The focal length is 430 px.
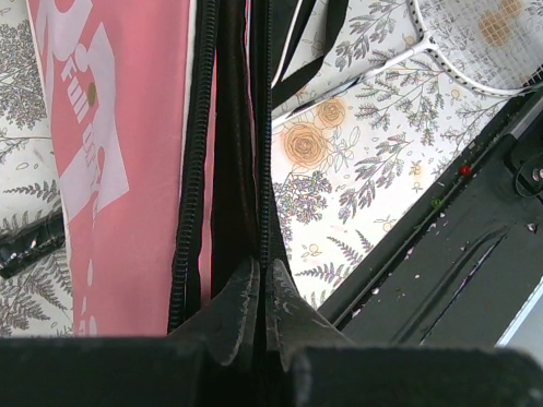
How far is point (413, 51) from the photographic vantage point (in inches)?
16.37

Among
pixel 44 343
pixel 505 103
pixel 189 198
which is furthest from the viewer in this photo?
pixel 505 103

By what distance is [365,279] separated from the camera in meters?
0.371

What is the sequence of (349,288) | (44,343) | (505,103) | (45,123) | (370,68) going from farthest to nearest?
1. (505,103)
2. (370,68)
3. (349,288)
4. (45,123)
5. (44,343)

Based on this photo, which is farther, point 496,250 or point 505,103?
point 505,103

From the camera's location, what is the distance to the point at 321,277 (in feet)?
1.177

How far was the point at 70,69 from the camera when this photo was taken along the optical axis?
0.226 m

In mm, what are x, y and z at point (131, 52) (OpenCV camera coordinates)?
(-54, -58, 163)

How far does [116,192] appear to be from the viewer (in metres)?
0.165

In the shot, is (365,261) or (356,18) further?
(356,18)

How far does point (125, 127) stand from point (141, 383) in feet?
0.478

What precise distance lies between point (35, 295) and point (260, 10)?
0.262m

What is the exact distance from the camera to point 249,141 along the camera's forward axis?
14.2 centimetres

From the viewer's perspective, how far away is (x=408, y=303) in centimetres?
37.4

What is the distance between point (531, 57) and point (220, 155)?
461 millimetres

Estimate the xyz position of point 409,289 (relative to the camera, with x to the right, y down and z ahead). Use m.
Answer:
(0.122, 0.077, 0.377)

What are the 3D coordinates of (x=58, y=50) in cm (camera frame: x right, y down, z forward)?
(-12.0, -8.6, 23.9)

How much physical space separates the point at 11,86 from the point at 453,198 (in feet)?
1.279

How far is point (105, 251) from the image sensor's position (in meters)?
0.170

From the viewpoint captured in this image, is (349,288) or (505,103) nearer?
(349,288)

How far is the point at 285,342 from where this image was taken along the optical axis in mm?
77

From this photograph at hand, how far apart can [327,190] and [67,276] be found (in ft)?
0.716

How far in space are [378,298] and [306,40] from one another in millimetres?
241
